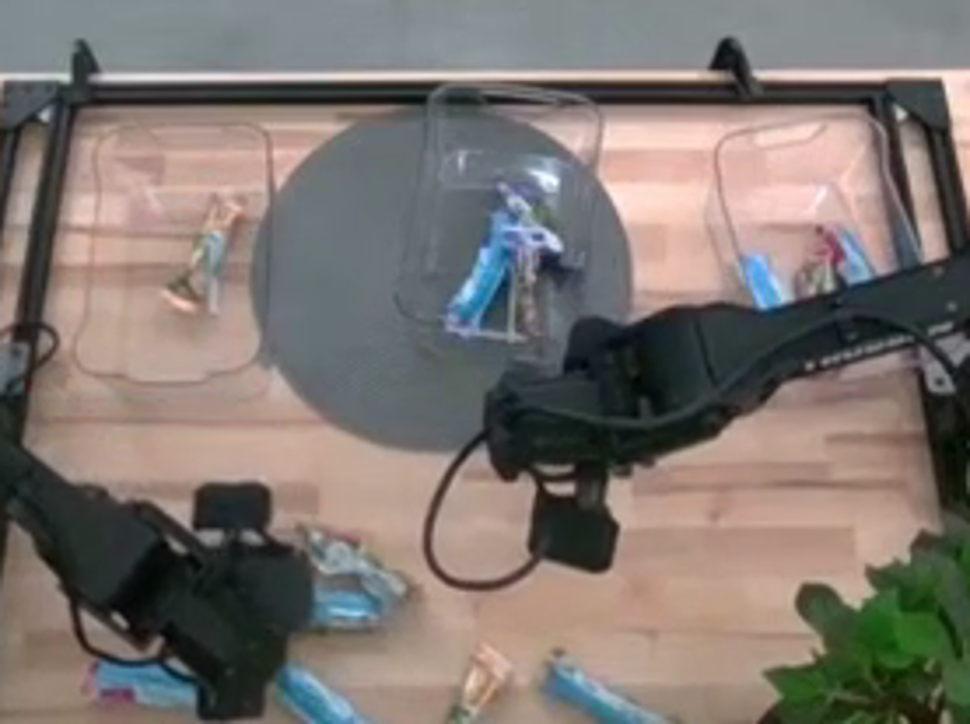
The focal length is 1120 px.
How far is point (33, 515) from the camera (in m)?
0.706
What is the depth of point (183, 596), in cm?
76.9
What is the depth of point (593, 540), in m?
0.790
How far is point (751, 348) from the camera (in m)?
0.658
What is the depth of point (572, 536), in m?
0.788
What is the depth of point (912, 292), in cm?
64.7
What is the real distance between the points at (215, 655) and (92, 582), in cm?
9.4
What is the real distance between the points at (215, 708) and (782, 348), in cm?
51.7
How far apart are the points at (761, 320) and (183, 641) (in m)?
0.443
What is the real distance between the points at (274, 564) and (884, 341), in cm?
48.1
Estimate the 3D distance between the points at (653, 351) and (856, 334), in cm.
11.7
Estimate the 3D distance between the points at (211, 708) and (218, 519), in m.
0.144
